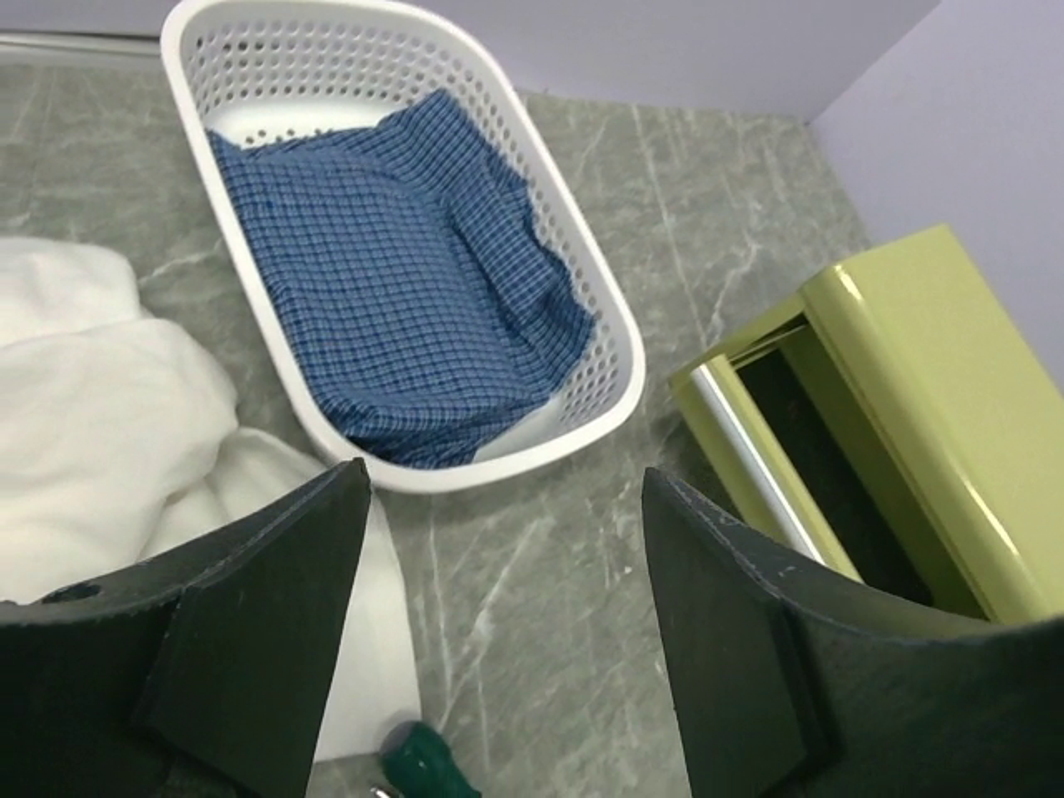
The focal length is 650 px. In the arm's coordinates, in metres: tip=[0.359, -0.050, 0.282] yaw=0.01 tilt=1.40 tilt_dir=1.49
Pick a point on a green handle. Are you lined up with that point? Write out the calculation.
Green handle: pixel (429, 768)
Going straight down, the gripper lands at: (313, 639)
Error right in the picture ~ 0.065 m
Error up in the picture ~ -0.064 m
Picture right, in the arm's axes = (cos(yaw), sin(yaw)) = (cos(0.01), sin(0.01)) = (1.000, 0.010)
Picture up, in the arm's axes = (-sin(yaw), cos(yaw)) = (-0.010, 1.000)
Move = error right * picture right + error up * picture up = 0.065 * (1.000, 0.010) + (-0.064) * (-0.010, 1.000) = (0.066, -0.063) m
New position = tip + move = (0.359, -0.050) + (0.066, -0.063) = (0.425, -0.113) m
Length of the move = sqrt(0.066**2 + (-0.063)**2) = 0.091 m
Lined up (within 0.02 m)? 0.091 >= 0.02, so no
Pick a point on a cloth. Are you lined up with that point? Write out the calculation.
Cloth: pixel (117, 416)
Going straight down, the gripper lands at: (313, 639)
Error right in the picture ~ -0.115 m
Error up in the picture ~ 0.082 m
Picture right, in the arm's axes = (cos(yaw), sin(yaw)) = (cos(0.01), sin(0.01)) = (1.000, 0.010)
Picture up, in the arm's axes = (-sin(yaw), cos(yaw)) = (-0.010, 1.000)
Move = error right * picture right + error up * picture up = -0.115 * (1.000, 0.010) + 0.082 * (-0.010, 1.000) = (-0.116, 0.081) m
New position = tip + move = (0.359, -0.050) + (-0.116, 0.081) = (0.243, 0.031) m
Length of the move = sqrt((-0.116)**2 + 0.081**2) = 0.141 m
Lined up (within 0.02 m)? 0.141 >= 0.02, so no
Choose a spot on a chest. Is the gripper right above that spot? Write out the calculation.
Chest: pixel (931, 383)
Going straight down, the gripper lands at: (313, 639)
Error right in the picture ~ 0.333 m
Error up in the picture ~ 0.157 m
Picture right, in the arm's axes = (cos(yaw), sin(yaw)) = (cos(0.01), sin(0.01)) = (1.000, 0.010)
Picture up, in the arm's axes = (-sin(yaw), cos(yaw)) = (-0.010, 1.000)
Move = error right * picture right + error up * picture up = 0.333 * (1.000, 0.010) + 0.157 * (-0.010, 1.000) = (0.331, 0.160) m
New position = tip + move = (0.359, -0.050) + (0.331, 0.160) = (0.690, 0.110) m
Length of the move = sqrt(0.331**2 + 0.160**2) = 0.368 m
Lined up (within 0.02 m)? 0.368 >= 0.02, so no
